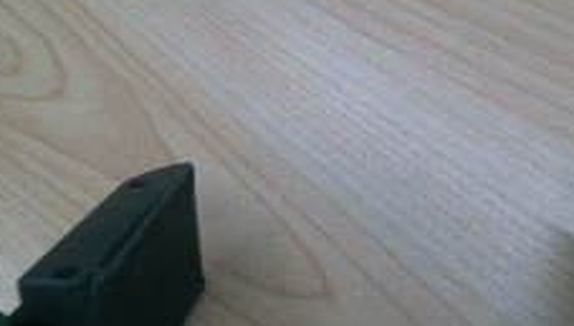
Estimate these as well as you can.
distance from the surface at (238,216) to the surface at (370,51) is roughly 5.0 centimetres
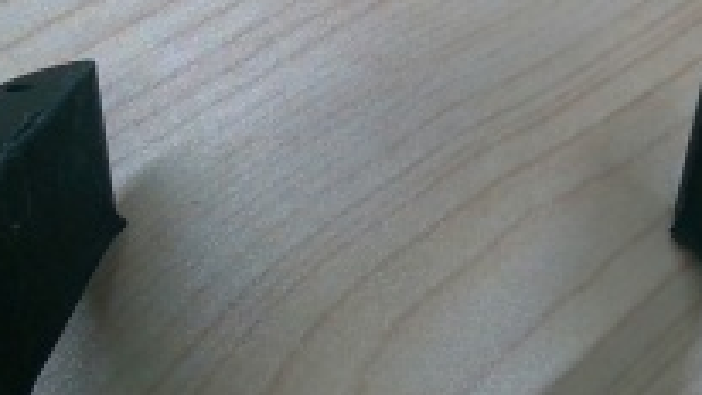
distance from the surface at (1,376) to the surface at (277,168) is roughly 5.2 centimetres
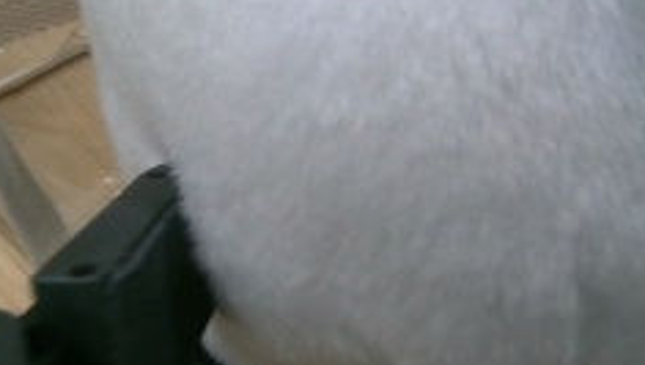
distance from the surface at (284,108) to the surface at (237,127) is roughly 0.7 centimetres
